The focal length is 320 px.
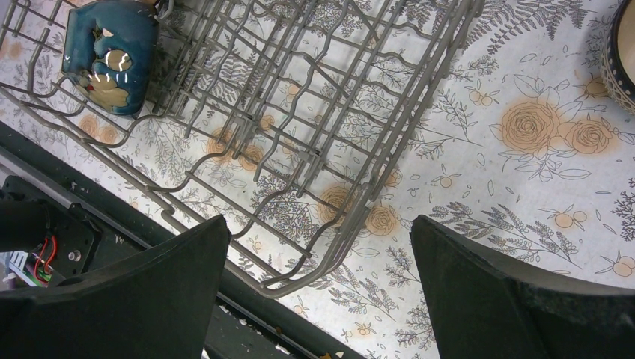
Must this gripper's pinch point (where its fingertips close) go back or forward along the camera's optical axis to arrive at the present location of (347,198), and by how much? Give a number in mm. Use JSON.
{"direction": "forward", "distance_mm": 141}

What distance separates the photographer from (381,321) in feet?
0.922

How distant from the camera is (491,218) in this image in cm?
26.1

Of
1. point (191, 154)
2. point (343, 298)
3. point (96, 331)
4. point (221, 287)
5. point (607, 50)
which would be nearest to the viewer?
point (96, 331)

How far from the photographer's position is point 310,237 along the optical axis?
0.310m

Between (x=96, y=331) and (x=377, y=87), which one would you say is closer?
(x=96, y=331)

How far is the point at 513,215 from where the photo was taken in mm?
256

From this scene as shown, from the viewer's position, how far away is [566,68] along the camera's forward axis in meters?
0.254

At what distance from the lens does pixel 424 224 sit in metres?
0.132

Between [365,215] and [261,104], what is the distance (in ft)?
0.519

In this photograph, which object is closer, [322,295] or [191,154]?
[322,295]

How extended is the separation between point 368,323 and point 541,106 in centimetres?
23.0

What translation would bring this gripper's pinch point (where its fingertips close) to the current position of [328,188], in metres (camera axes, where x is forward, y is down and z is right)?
(0.159, -0.014, 0.008)

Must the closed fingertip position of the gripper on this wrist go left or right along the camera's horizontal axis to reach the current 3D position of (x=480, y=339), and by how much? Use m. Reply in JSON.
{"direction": "right", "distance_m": 0.043}

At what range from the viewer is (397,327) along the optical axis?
276 mm

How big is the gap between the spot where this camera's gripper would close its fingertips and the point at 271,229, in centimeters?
13.9

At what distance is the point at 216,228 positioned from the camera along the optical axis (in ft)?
0.432

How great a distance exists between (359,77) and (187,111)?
0.204m

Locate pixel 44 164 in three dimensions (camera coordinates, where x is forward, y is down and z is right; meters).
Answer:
(0.453, -0.026, -0.391)

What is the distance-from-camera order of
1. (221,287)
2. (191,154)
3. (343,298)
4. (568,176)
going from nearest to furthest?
(568,176)
(343,298)
(221,287)
(191,154)

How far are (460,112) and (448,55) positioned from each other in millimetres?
53

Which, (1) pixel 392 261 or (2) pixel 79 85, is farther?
(2) pixel 79 85

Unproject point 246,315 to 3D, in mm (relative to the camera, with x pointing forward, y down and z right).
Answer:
(330, 136, -76)

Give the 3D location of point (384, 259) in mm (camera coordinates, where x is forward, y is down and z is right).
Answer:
(285, 67, 56)

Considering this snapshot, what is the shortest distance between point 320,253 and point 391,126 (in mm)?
134

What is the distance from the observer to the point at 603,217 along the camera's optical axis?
0.777 ft

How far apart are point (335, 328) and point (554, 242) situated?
7.58 inches
